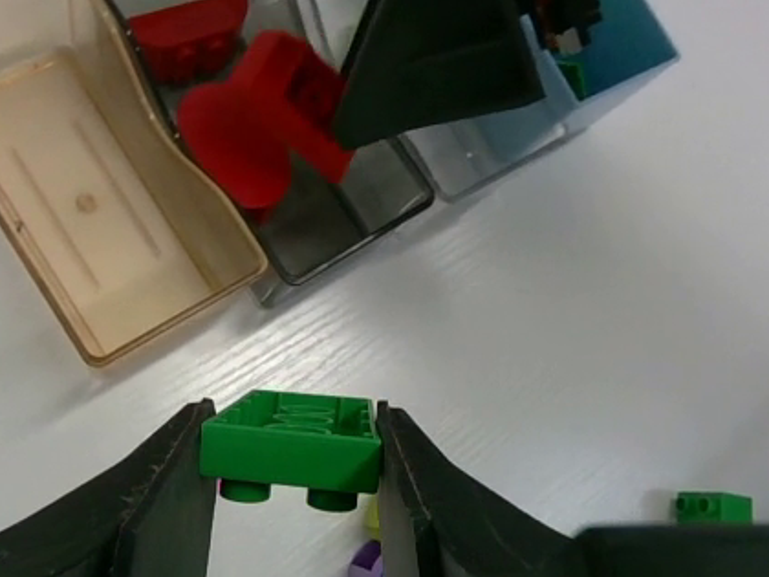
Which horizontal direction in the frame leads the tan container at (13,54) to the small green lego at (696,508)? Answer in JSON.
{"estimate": "right"}
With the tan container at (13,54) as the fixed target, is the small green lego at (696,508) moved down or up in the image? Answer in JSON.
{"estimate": "up"}
